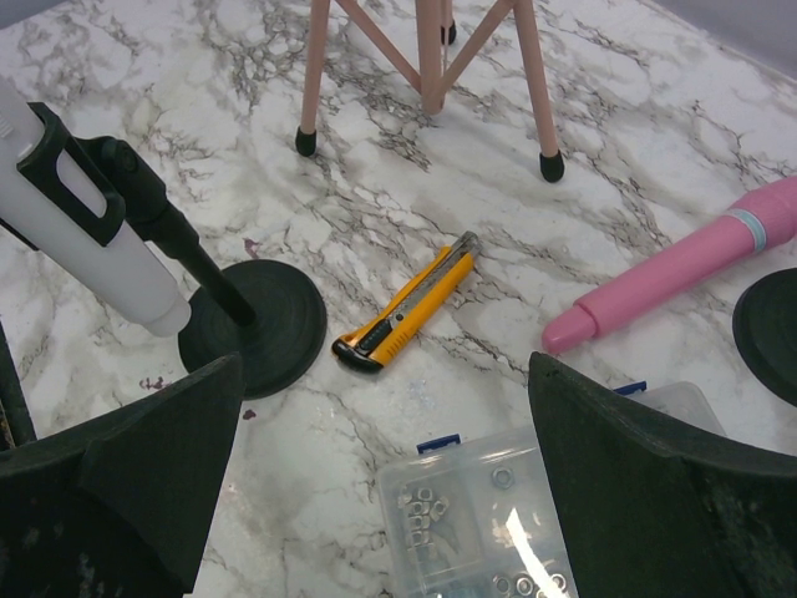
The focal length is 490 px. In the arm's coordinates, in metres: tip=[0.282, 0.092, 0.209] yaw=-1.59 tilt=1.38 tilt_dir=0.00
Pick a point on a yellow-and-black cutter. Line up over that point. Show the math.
Yellow-and-black cutter: at (366, 349)
Where the gripper would land: (412, 465)
Offset right in the image ≈ -0.033 m
Offset up in the image ≈ 0.085 m
Image right, in the arm's axes = (cos(yaw), sin(yaw)) = (cos(-1.59), sin(-1.59)) = (-0.019, -1.000)
Image up, in the arm's axes = (-sin(yaw), cos(yaw)) = (1.000, -0.019)
Move = offset right × image right + offset up × image up = -0.033 × (-0.019, -1.000) + 0.085 × (1.000, -0.019) = (0.086, 0.031) m
Target = tip + move = (0.282, 0.092) + (0.086, 0.031) = (0.368, 0.123) m
Distance to move = √(0.086² + 0.031²) = 0.091 m
Already lined up (within 0.02 m)? 0.091 ≥ 0.02, so no
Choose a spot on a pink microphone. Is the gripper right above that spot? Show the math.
Pink microphone: at (760, 223)
Where the gripper would land: (412, 465)
Offset right in the image ≈ 0.249 m
Offset up in the image ≈ 0.160 m
Image right, in the arm's axes = (cos(yaw), sin(yaw)) = (cos(-1.59), sin(-1.59)) = (-0.019, -1.000)
Image up, in the arm's axes = (-sin(yaw), cos(yaw)) = (1.000, -0.019)
Move = offset right × image right + offset up × image up = 0.249 × (-0.019, -1.000) + 0.160 × (1.000, -0.019) = (0.155, -0.252) m
Target = tip + move = (0.282, 0.092) + (0.155, -0.252) = (0.437, -0.160) m
Distance to move = √(0.155² + (-0.252)²) = 0.296 m
Lined up (within 0.02 m)? 0.296 ≥ 0.02, so no
